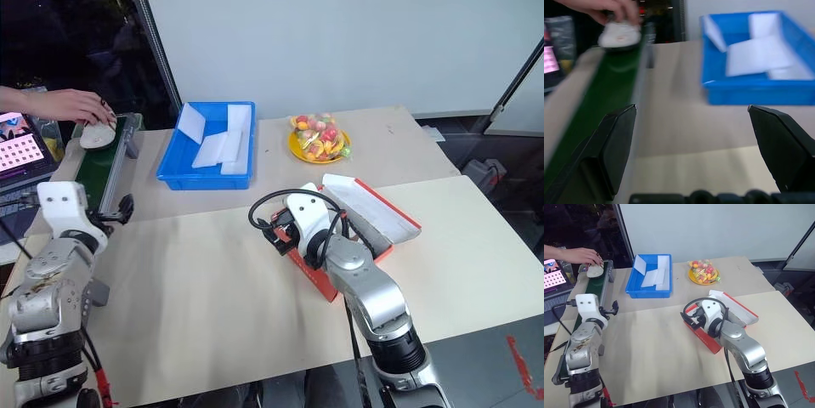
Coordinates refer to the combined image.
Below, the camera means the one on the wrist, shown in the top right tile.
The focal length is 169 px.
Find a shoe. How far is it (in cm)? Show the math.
Position in the image: (620, 34)
Endpoints: (600, 35), (640, 32)
Apparent size = √((640 − 600)² + (35 − 32)²) = 40 px
Real size ≈ 7.5 cm
Depth = focal length × real size ÷ apparent size = 169 × 7.5 ÷ 40 = 31.7 cm
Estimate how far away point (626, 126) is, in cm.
8.4
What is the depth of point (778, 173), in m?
0.07
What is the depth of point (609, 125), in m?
0.07
